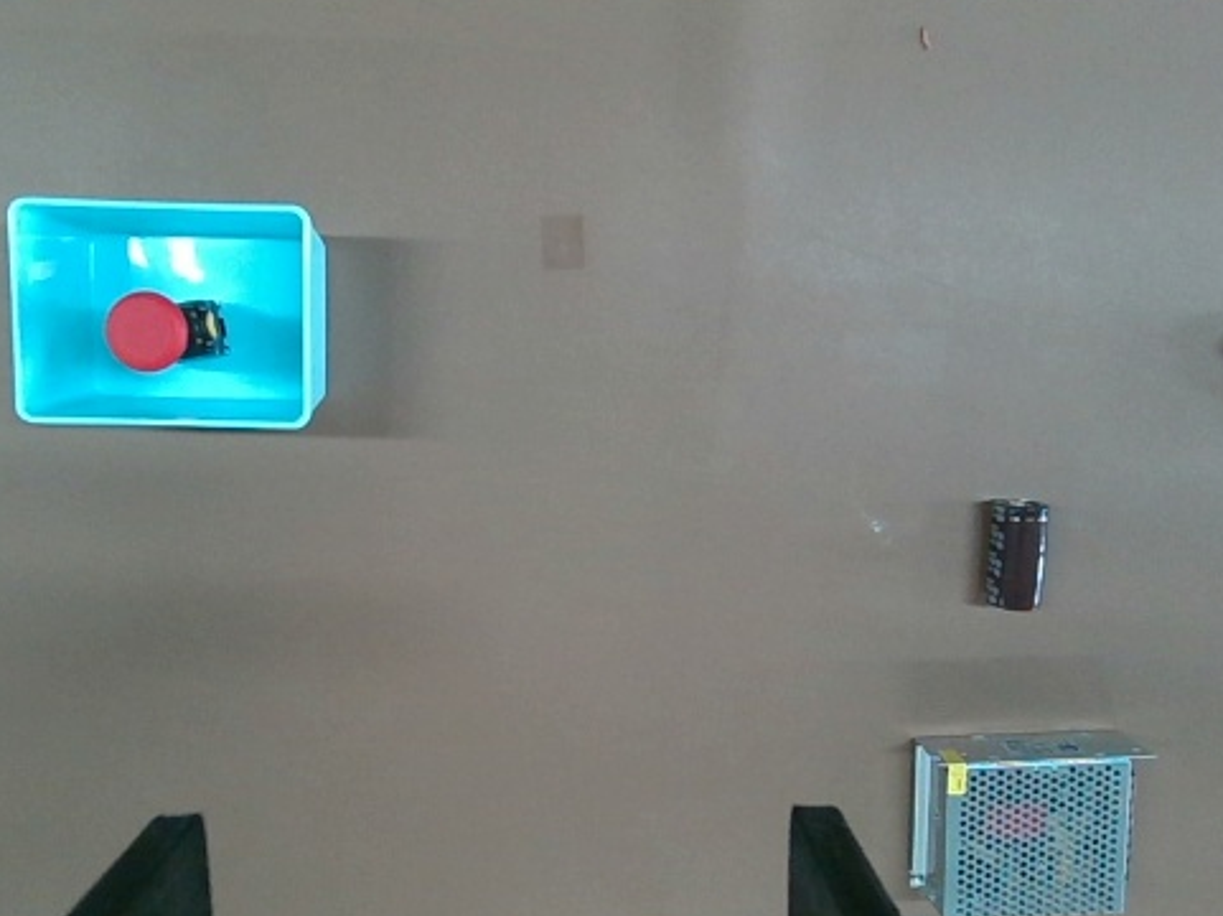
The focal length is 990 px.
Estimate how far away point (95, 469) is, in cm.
55.1
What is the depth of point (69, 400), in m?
0.513
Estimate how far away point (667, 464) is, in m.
0.565
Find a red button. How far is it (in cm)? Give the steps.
Location: (143, 321)
Edges: (108, 332), (186, 332)
Apparent size = 186 - 108 = 78 px
True size: about 3.7 cm
Depth = focal length * true size / apparent size = 990 * 3.7 / 78 = 47.0 cm
